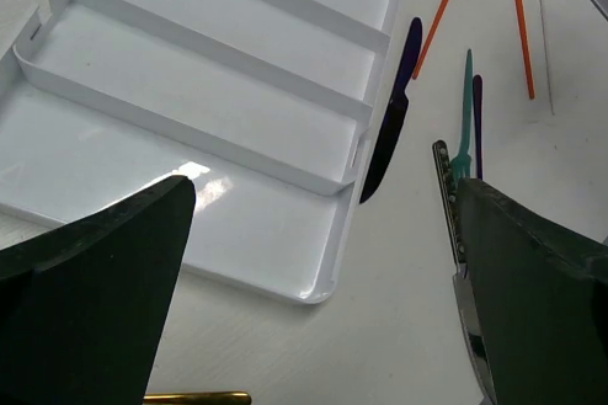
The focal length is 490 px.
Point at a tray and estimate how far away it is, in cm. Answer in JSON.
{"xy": [202, 56], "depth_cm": 40.9}
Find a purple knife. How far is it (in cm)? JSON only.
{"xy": [393, 123], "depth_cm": 45.9}
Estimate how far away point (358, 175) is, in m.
0.399
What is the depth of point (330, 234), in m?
0.392
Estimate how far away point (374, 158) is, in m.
0.439
